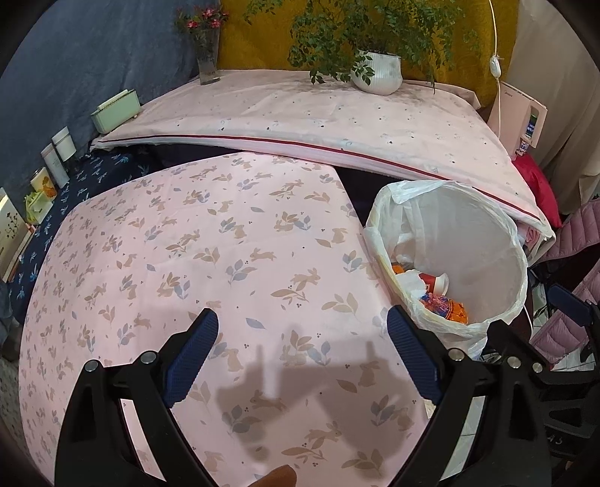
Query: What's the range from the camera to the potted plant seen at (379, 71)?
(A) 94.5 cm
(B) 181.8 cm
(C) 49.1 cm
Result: (C) 49.1 cm
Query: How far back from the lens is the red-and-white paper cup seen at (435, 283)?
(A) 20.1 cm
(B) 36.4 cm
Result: (B) 36.4 cm
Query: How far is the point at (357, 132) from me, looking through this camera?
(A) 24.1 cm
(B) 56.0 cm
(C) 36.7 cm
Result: (C) 36.7 cm
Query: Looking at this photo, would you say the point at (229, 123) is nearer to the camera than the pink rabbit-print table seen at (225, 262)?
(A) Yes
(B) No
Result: (B) No
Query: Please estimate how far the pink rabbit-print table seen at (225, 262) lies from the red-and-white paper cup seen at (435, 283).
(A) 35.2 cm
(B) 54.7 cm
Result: (A) 35.2 cm
